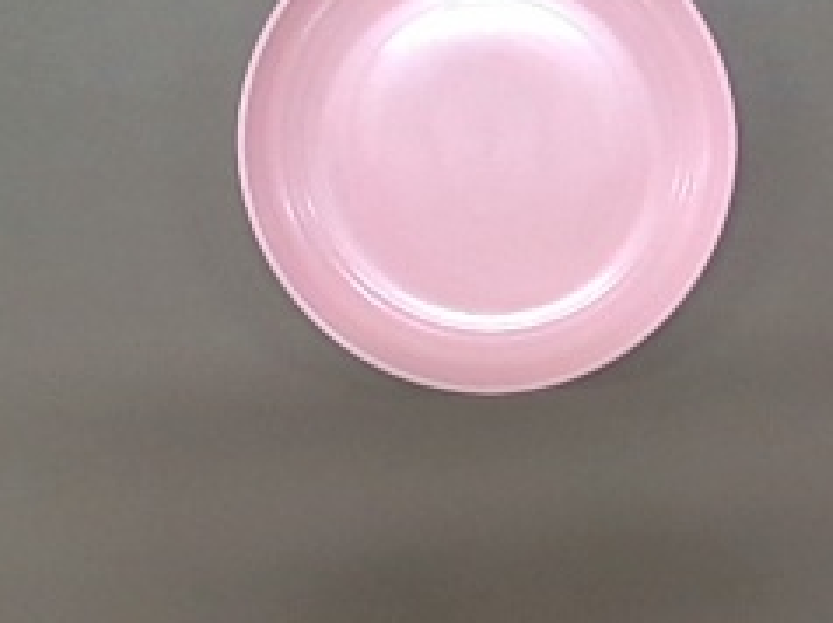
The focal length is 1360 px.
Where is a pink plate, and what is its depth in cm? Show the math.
Position in the image: (488, 110)
Opposite edges: (239, 143), (733, 143)
Size in the image = 733 - 239 = 494 px
Physical size ≈ 19.6 cm
Depth = focal length * physical size / size in the image = 1360 * 19.6 / 494 = 54.0 cm
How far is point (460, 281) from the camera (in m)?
0.57
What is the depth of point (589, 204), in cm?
56.1
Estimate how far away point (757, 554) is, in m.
0.60
